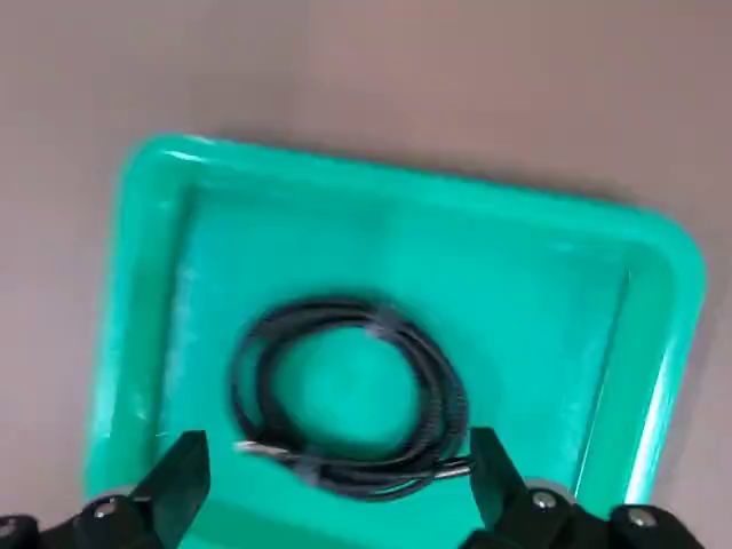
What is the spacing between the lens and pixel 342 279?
0.953 ft

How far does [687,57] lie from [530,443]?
0.243 meters

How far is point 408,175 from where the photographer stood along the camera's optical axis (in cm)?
25.3

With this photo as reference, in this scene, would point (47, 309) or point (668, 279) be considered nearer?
point (668, 279)

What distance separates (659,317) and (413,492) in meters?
0.173

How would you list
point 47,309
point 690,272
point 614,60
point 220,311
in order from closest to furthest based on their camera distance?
1. point 690,272
2. point 614,60
3. point 220,311
4. point 47,309

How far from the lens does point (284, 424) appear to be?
11.42 inches

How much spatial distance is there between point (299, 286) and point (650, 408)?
217 millimetres

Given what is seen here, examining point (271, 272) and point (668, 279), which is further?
point (271, 272)

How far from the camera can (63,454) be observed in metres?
0.334

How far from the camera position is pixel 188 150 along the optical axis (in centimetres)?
27.1

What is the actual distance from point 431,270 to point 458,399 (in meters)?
0.080

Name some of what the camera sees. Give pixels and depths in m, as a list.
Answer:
- green tray (549, 297): 0.269 m

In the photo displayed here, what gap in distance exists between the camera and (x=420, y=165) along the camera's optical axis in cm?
27.7

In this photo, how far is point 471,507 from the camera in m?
0.285

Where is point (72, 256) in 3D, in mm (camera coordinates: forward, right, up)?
(324, -217, 15)

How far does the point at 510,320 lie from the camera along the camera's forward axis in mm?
274

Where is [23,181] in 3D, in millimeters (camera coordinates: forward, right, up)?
(327, -256, 71)
